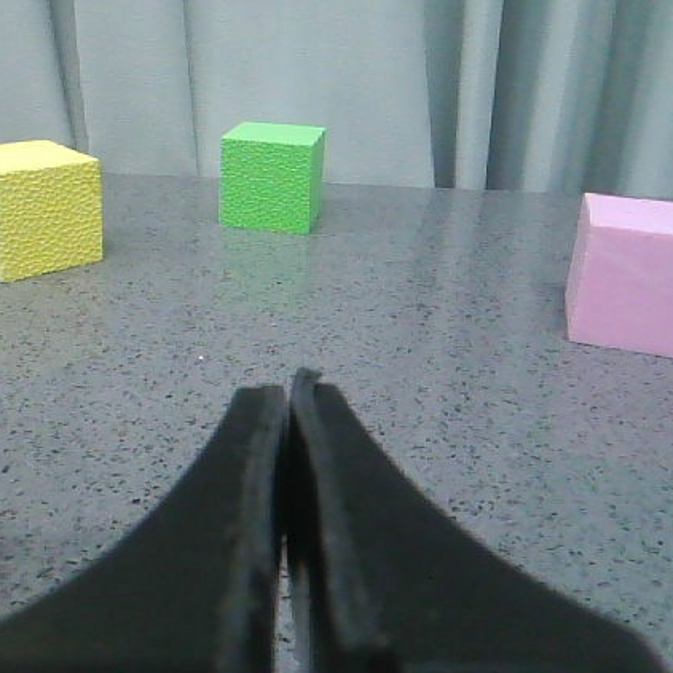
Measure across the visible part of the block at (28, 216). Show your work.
Physical size ≈ 8.0 cm
Opposite edges: (20, 141), (35, 275)
Size in pixels = √((35 - 20)² + (275 - 141)²) = 135 px
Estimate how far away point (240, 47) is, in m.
0.61
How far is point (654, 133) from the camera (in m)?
0.64
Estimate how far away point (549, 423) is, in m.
0.31
